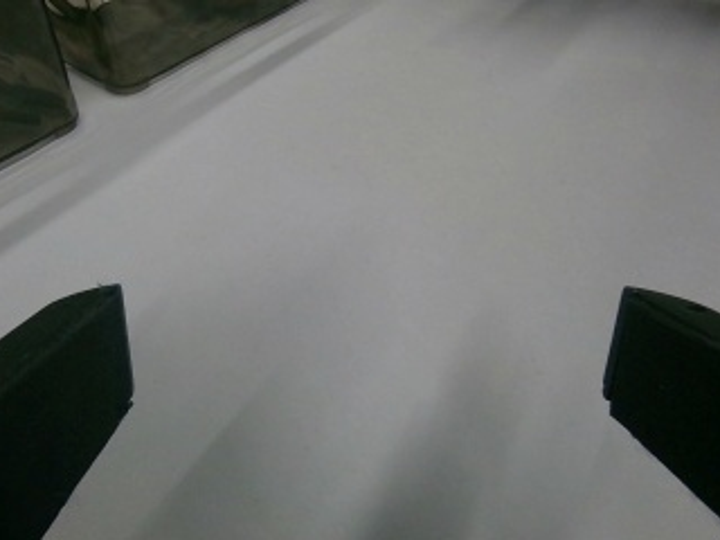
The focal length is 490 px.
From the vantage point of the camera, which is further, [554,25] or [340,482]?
[554,25]

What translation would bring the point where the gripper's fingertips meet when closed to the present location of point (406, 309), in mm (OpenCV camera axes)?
(13, 5, 40)

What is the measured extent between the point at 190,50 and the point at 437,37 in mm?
134

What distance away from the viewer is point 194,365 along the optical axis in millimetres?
130

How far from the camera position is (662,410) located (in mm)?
76

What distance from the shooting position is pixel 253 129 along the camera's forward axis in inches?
7.71

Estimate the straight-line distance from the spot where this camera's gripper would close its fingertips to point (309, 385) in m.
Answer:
0.03

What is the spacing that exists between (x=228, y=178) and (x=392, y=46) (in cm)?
13.2

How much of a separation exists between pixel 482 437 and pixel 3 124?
0.18 m

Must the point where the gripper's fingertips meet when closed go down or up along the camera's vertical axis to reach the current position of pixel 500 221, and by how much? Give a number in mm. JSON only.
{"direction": "up", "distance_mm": 25}

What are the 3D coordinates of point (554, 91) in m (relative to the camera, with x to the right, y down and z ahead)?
(0.097, -0.090, 0.252)

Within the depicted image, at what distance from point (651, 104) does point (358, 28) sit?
155 mm

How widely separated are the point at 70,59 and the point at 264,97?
0.08 metres

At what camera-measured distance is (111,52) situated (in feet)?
0.60

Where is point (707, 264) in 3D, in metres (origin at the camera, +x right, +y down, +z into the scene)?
(0.128, -0.002, 0.189)

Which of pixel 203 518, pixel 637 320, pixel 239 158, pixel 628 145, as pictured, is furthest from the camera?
pixel 628 145

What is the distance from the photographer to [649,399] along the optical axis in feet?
0.26

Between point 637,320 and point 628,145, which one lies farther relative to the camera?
point 628,145

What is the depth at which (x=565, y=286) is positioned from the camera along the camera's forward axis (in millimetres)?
171

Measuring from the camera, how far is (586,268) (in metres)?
0.18

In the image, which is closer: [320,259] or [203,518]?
[203,518]

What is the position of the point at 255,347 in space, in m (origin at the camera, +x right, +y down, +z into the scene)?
(-0.030, 0.022, 0.136)

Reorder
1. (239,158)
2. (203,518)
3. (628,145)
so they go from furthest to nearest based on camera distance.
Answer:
(628,145), (239,158), (203,518)

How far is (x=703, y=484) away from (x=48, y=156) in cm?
20.1

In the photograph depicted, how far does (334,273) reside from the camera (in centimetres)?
15.8

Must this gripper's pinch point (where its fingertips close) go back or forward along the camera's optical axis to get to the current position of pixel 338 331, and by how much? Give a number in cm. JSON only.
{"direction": "forward", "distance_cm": 3.1}

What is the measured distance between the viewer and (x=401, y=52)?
0.25 m
